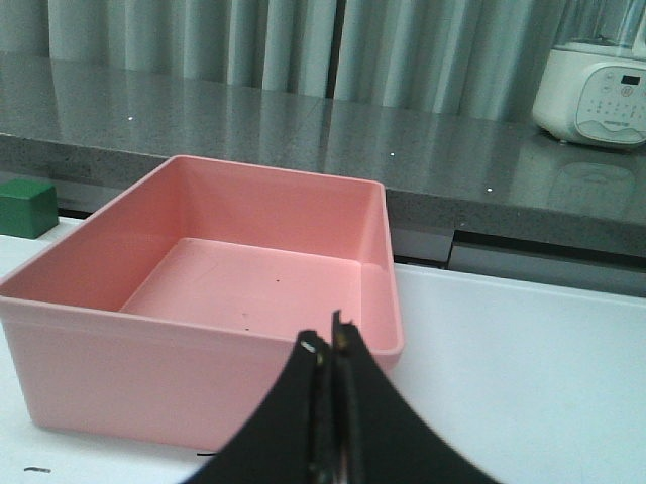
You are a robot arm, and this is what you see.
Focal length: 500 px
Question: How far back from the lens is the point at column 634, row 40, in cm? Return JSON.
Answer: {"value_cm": 95.8}

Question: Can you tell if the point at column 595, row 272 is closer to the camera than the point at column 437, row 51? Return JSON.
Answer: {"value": true}

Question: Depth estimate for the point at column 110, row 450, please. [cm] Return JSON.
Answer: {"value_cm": 31.7}

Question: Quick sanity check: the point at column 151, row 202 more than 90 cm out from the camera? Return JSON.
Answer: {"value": false}

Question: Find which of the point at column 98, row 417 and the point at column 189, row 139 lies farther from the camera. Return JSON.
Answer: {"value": "point at column 189, row 139"}

